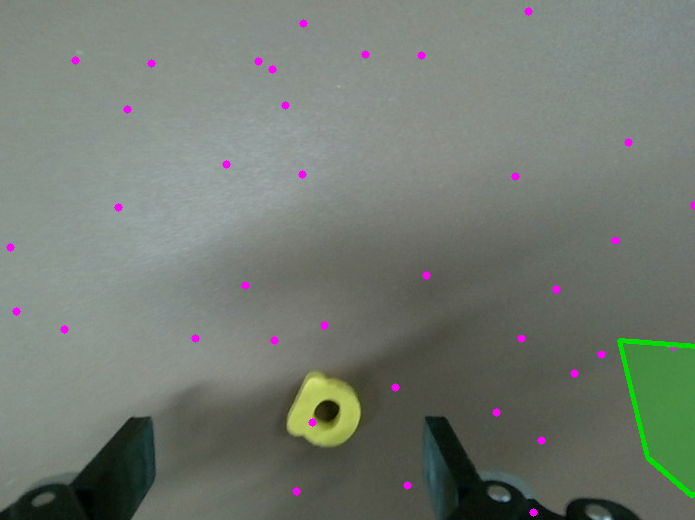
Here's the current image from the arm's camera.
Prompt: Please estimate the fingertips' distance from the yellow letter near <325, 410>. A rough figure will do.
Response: The gap is 20mm.

